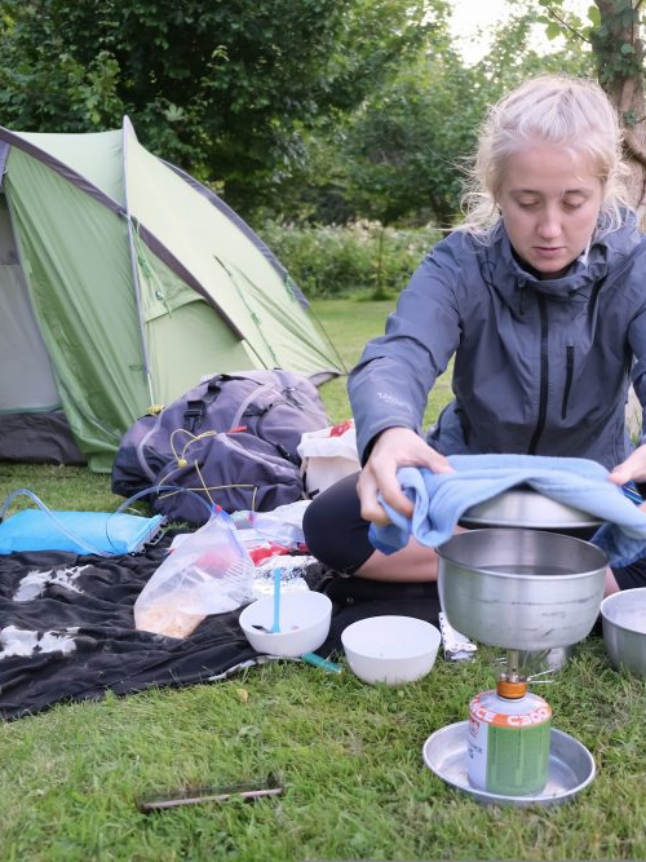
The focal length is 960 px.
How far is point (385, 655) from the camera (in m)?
2.428
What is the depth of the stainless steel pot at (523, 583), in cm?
148.1
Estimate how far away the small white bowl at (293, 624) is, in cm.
255.3
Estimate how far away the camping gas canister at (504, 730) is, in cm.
178.8
